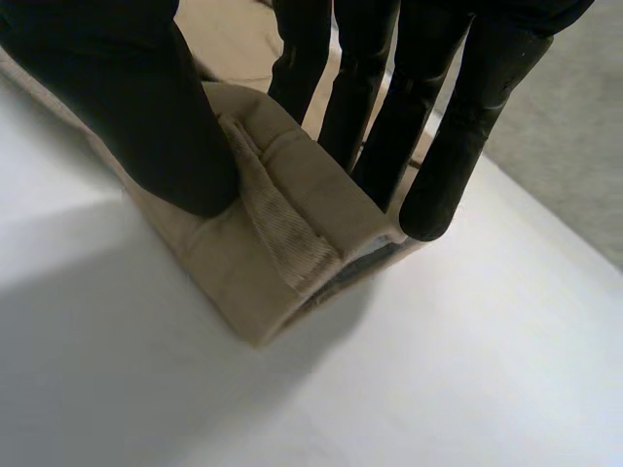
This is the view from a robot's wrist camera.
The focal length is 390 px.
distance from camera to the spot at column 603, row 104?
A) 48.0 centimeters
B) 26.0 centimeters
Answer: A)
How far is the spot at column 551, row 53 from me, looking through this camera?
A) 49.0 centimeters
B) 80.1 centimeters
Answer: A)
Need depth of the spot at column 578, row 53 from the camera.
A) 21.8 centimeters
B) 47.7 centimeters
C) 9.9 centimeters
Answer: B)
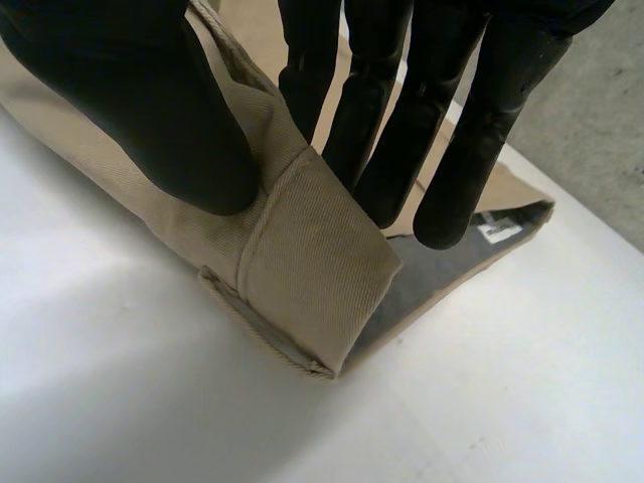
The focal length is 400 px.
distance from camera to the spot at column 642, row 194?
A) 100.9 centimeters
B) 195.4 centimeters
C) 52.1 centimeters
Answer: C)
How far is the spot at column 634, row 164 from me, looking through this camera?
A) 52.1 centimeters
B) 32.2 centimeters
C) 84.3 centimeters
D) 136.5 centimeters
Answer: A)
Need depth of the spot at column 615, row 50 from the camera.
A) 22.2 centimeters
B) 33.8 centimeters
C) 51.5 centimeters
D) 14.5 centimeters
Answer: C)
